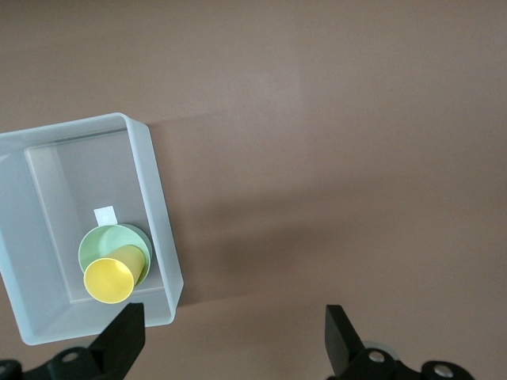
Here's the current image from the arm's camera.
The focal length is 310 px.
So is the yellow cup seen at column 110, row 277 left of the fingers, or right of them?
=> left
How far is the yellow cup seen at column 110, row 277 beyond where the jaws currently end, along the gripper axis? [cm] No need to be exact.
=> 30
